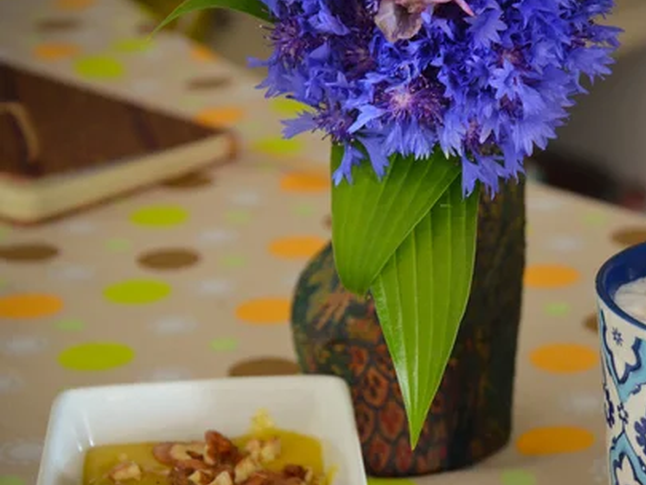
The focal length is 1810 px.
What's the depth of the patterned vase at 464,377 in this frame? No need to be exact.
0.64 m, roughly.
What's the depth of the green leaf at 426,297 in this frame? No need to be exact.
0.57 m, roughly.
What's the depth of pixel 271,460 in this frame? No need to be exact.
0.61 m, roughly.
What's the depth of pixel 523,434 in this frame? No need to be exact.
0.68 m, roughly.
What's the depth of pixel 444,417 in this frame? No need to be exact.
0.64 m, roughly.
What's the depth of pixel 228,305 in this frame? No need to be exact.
0.78 m, roughly.
